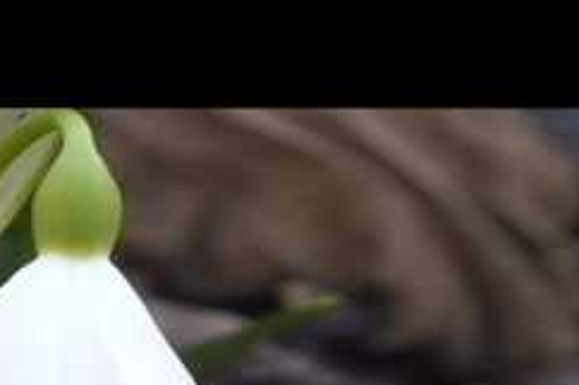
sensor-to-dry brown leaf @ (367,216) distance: 36 cm
